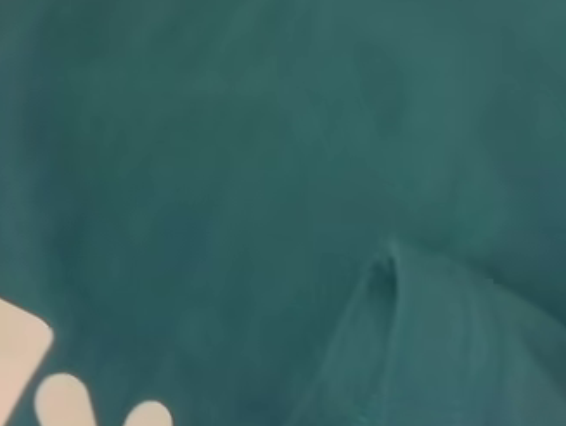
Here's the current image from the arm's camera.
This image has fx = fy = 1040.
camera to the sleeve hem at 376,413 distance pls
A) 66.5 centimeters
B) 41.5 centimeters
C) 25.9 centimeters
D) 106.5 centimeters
C)
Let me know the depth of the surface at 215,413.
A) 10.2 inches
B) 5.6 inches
A)
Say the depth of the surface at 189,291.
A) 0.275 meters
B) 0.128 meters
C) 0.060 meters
A)
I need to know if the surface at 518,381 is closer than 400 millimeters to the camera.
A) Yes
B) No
A)
